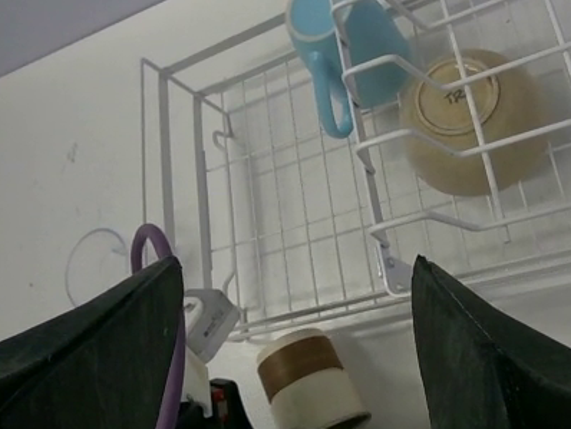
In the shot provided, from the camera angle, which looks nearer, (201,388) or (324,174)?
(201,388)

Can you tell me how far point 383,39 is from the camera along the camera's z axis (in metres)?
0.45

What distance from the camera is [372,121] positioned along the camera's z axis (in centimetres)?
54.4

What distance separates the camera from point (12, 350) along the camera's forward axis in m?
0.09

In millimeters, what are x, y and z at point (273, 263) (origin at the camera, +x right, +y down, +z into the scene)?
(-11, 49, 566)

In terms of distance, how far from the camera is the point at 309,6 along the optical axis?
419mm

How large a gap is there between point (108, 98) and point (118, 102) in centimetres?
2.1

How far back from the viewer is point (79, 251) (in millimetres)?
706

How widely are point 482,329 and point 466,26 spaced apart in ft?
1.60

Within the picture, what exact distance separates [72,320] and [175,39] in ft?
2.16

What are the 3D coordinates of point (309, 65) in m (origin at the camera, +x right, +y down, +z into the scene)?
(0.019, -0.116, 0.437)

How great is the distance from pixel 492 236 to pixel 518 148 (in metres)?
0.10

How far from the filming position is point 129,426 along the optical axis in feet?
0.37

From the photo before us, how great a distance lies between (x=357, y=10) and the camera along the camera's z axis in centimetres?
42.1

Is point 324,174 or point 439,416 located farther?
point 324,174

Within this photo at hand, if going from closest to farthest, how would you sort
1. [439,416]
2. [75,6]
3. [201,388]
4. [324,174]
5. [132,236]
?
[439,416] → [201,388] → [324,174] → [132,236] → [75,6]

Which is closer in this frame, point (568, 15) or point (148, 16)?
point (568, 15)

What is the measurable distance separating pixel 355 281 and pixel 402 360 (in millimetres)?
82

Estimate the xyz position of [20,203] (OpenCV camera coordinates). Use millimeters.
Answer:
(-362, -16, 787)

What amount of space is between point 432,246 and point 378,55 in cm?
17.1

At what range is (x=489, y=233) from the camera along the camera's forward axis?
46.7 centimetres

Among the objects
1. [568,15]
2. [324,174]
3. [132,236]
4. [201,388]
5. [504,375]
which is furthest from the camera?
[132,236]

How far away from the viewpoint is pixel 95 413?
96 mm
